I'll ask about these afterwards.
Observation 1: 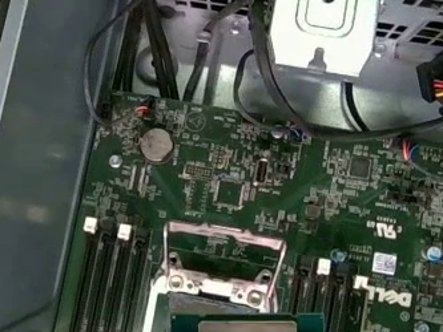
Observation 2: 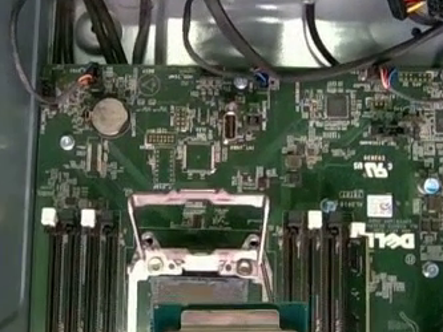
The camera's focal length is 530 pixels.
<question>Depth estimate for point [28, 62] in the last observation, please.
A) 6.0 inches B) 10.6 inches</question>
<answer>B</answer>
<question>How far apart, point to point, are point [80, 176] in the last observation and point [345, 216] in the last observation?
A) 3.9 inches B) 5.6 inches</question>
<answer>B</answer>
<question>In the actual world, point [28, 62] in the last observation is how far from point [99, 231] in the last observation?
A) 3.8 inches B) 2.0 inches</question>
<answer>A</answer>
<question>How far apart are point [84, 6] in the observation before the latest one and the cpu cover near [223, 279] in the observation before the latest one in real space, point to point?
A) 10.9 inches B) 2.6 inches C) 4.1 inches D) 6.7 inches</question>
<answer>D</answer>
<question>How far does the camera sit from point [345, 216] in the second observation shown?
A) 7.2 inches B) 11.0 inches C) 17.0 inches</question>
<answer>B</answer>
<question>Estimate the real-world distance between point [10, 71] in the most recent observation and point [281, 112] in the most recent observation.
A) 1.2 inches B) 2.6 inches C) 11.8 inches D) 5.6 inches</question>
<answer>D</answer>
